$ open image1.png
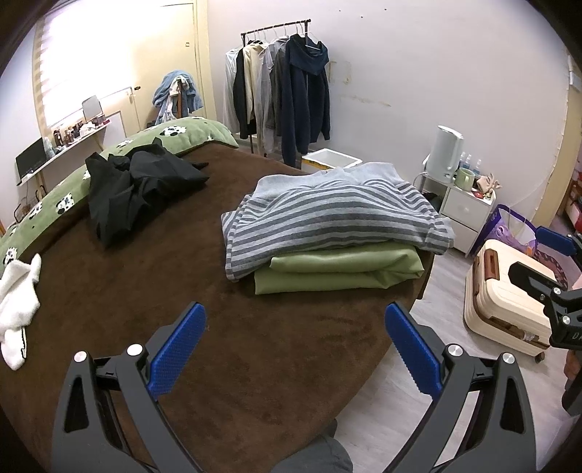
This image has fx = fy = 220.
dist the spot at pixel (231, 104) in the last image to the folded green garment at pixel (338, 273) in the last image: 146.7 cm
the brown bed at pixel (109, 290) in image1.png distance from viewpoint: 36.3 cm
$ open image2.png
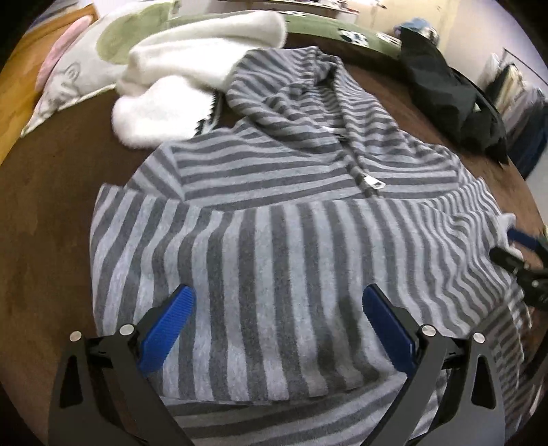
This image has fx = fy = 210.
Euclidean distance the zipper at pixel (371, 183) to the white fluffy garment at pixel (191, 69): 28.3 cm
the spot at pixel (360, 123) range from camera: 22.8 cm
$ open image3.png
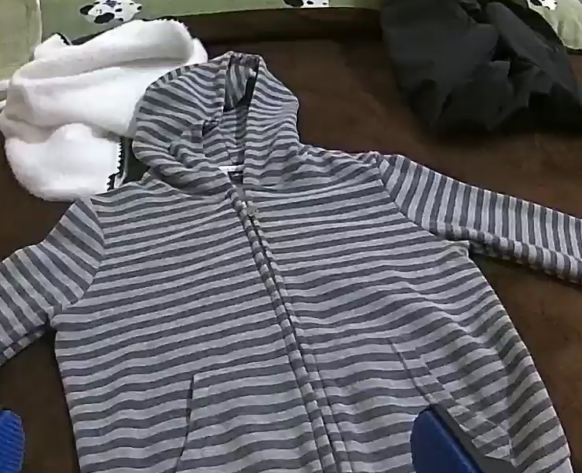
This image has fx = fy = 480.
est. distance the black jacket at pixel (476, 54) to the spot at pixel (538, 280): 38.3 cm
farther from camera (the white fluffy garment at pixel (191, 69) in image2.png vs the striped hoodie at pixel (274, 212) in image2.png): The white fluffy garment
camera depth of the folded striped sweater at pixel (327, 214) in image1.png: 31.6 cm
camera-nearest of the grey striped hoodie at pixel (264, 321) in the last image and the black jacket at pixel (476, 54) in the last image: The grey striped hoodie
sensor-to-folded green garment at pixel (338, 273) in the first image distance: 34.0 cm
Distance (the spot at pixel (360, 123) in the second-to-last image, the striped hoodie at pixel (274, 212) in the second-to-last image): 18.2 cm
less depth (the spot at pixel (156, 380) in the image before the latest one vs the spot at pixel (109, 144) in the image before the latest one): The spot at pixel (156, 380) in the image before the latest one
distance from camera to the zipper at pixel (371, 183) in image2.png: 18.1 cm
